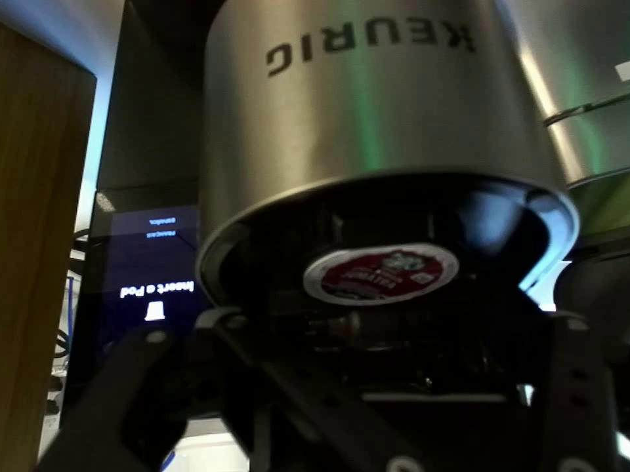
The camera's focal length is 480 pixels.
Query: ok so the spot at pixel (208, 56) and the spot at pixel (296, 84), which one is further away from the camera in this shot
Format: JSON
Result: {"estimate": "spot at pixel (208, 56)"}
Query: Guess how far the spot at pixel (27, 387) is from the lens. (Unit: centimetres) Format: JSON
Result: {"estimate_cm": 30.6}
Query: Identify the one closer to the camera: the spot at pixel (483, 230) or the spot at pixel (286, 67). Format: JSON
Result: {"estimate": "spot at pixel (286, 67)"}
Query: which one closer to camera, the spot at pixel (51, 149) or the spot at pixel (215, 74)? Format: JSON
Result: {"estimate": "spot at pixel (215, 74)"}
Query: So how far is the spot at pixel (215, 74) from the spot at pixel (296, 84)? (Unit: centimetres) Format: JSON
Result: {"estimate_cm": 4.4}
